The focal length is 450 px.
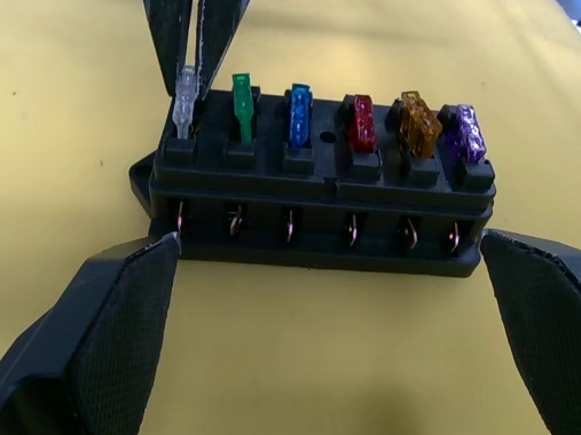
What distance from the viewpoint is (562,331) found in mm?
73

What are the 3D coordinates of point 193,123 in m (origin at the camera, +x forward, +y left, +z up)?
(0.122, 0.027, 0.026)

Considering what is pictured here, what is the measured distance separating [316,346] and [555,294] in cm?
5.9

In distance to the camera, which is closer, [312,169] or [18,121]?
[312,169]

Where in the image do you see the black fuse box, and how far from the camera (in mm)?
(321,196), 121 mm

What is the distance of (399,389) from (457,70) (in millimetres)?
149

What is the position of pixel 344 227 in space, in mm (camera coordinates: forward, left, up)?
(127, -15, -3)

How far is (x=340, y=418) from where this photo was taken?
10.5cm

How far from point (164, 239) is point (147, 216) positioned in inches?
1.85

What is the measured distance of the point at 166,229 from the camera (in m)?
0.124

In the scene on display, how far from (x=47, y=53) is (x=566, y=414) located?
199 millimetres

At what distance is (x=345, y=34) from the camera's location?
8.23 inches

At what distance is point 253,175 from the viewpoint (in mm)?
116

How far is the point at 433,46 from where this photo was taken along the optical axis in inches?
8.34

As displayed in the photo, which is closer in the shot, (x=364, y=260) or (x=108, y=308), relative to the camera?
(x=108, y=308)

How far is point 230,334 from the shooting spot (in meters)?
0.116

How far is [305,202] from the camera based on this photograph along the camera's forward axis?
0.120 metres

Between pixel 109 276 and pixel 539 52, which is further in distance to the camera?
pixel 539 52
